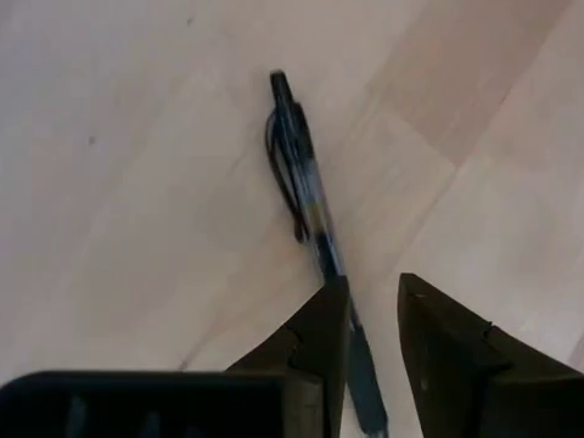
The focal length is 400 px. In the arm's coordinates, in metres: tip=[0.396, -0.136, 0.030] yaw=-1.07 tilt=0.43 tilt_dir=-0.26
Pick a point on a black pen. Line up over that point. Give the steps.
Black pen: pixel (287, 135)
Spot straight below the gripper: (326, 271)
Error right in the image ≈ -0.015 m
Error up in the image ≈ 0.047 m
Image right, in the arm's axes = (cos(yaw), sin(yaw)) = (cos(-1.07), sin(-1.07)) = (0.480, -0.877)
Image up, in the arm's axes = (-sin(yaw), cos(yaw)) = (0.877, 0.480)
Move = error right · image right + error up · image up = -0.015 · (0.480, -0.877) + 0.047 · (0.877, 0.480) = (0.034, 0.036) m
New position = tip + move = (0.396, -0.136) + (0.034, 0.036) = (0.430, -0.100) m
Distance to move = √(0.034² + 0.036²) = 0.050 m
Lined up before moving (within 0.02 m)? 0.050 ≥ 0.02, so no
